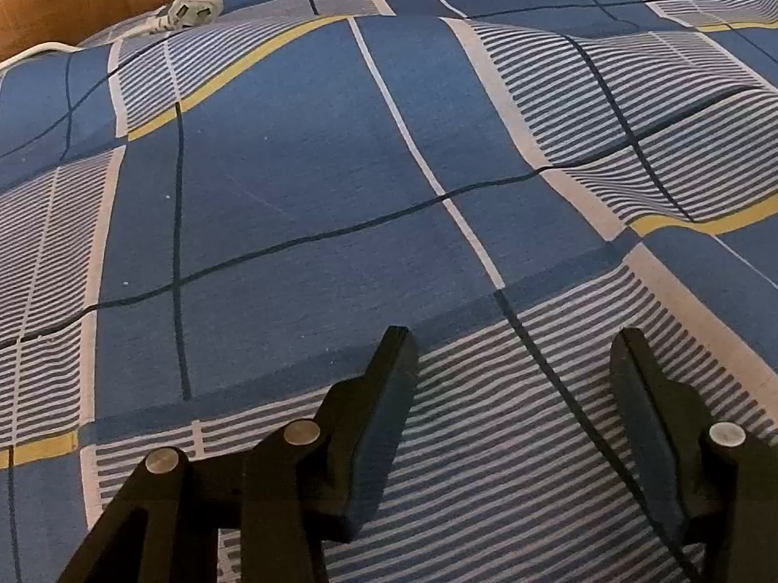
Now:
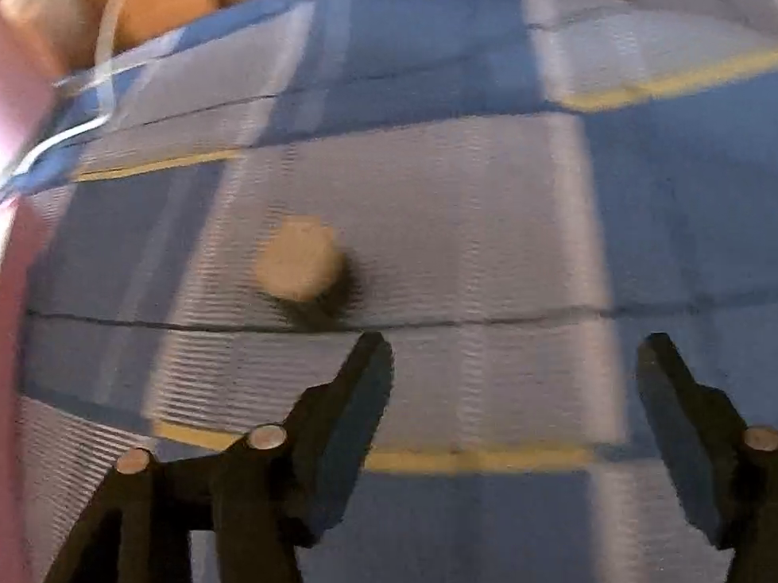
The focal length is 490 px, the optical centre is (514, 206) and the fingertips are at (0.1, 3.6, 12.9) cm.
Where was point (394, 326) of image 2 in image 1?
out of view
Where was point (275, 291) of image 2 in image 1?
out of view
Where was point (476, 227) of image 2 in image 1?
[42, 260]
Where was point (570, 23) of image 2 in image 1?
[129, 62]
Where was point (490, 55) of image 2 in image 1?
[81, 109]
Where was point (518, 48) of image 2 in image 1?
[101, 96]
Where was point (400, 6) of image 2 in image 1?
[36, 83]
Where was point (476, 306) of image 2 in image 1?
[32, 325]
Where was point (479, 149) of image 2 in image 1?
[56, 194]
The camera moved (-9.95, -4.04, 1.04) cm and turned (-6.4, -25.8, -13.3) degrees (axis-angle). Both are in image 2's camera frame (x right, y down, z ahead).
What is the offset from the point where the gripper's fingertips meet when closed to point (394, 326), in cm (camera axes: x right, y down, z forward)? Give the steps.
Same point in image 1: out of view, so can't triangulate
Depth by eye ≈ 15.7 cm
Right of the camera ≈ -4.0 cm
Down from the camera ≈ 4.0 cm
From the fingertips = (right, down, depth) - fingertips = (-4.0, 4.0, 15.7) - (0.1, 3.6, 12.9) = (-4.1, 0.4, 2.8) cm
Between the fingers? no
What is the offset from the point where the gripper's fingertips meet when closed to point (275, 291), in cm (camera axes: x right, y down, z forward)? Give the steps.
Same point in image 1: out of view, so can't triangulate
Depth by eye ≈ 14.3 cm
Right of the camera ≈ -7.7 cm
Down from the camera ≈ 2.7 cm
From the fingertips = (right, down, depth) - fingertips = (-7.7, 2.7, 14.3) - (0.1, 3.6, 12.9) = (-7.8, -0.9, 1.4) cm
Between the fingers? no
